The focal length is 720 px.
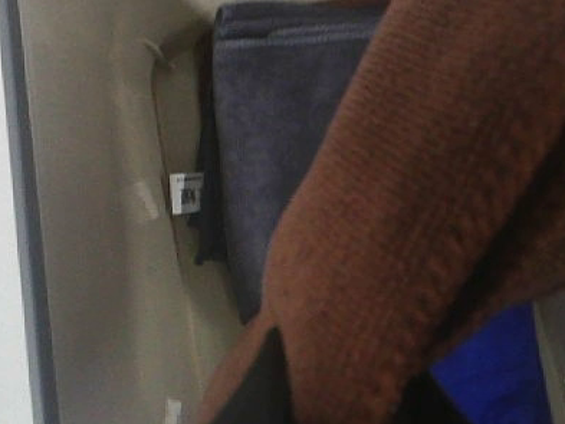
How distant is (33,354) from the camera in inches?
9.41

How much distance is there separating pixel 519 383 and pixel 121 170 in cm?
24.8

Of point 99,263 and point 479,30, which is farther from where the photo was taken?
point 99,263

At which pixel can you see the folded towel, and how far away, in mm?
(488, 131), 88 mm

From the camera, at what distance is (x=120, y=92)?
0.41m

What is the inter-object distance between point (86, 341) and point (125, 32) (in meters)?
0.19

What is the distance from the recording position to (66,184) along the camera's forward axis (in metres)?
0.29

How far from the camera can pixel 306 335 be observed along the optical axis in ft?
0.32

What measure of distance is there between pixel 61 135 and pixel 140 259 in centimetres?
10.3

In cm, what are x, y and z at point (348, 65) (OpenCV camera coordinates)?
(3.9, -8.8, 42.5)

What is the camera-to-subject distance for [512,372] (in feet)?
1.32

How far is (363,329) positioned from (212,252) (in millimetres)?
338

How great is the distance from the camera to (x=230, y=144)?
16.03 inches

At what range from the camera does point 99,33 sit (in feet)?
1.21

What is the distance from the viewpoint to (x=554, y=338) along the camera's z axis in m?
0.43

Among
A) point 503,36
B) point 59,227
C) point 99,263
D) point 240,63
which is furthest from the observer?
point 240,63

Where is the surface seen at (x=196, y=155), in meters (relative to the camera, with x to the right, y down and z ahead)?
(-0.053, -0.035, 0.451)

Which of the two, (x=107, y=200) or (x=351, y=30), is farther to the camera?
(x=351, y=30)
